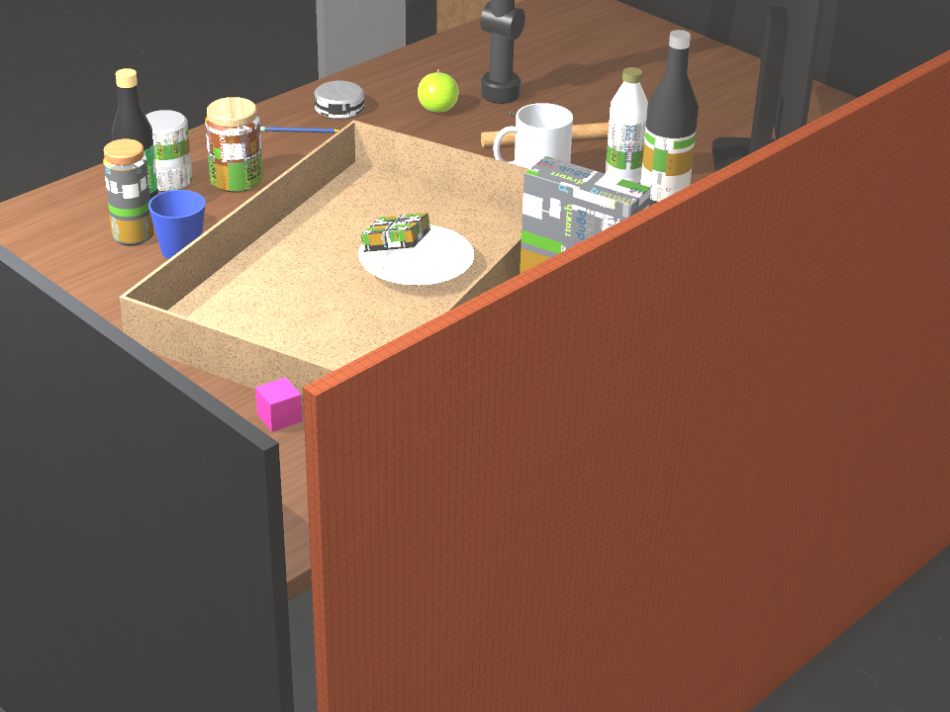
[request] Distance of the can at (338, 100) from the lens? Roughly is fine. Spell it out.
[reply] Two hundred eighty-five centimetres.
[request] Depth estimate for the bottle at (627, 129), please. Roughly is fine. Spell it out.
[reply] Two hundred sixty-four centimetres.
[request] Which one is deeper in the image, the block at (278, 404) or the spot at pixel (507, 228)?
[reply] The spot at pixel (507, 228).
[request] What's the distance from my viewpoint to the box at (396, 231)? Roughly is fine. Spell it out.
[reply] Two hundred forty-two centimetres.
